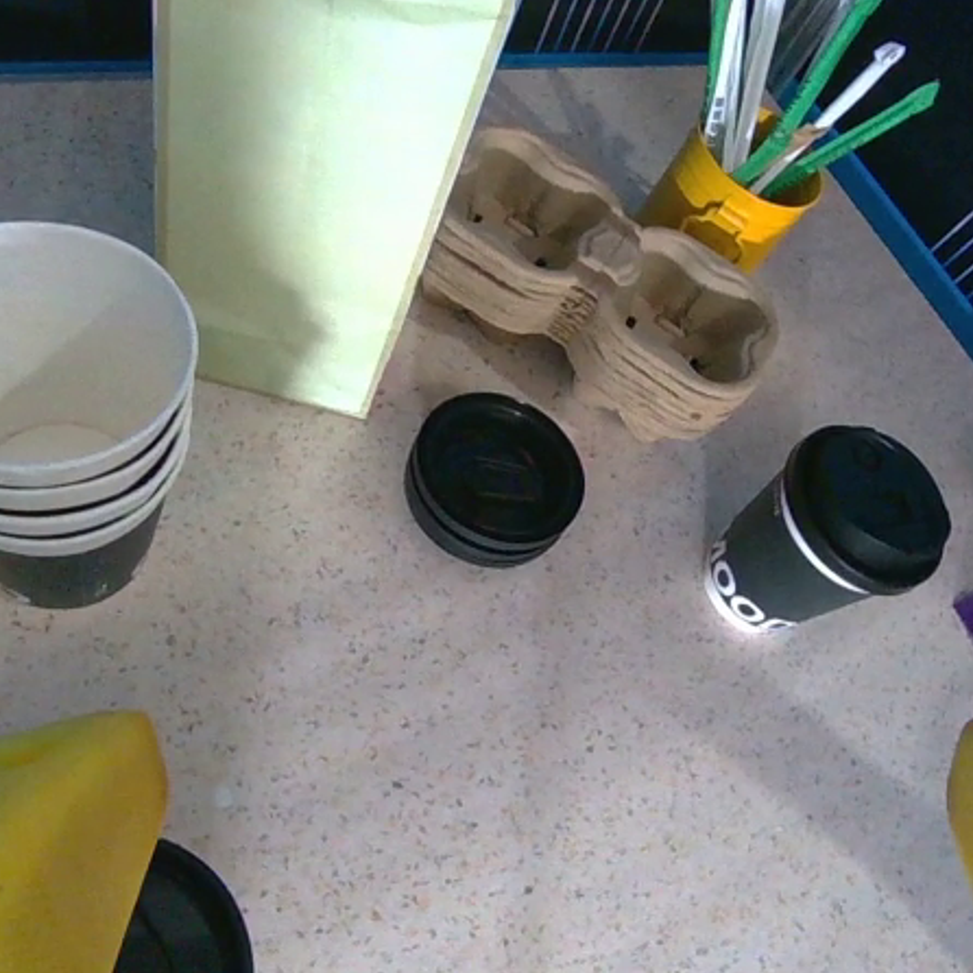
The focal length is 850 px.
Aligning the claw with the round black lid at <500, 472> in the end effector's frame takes 2.8 cm to the left and 14.1 cm down.
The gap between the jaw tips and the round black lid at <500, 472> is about 35.5 cm.
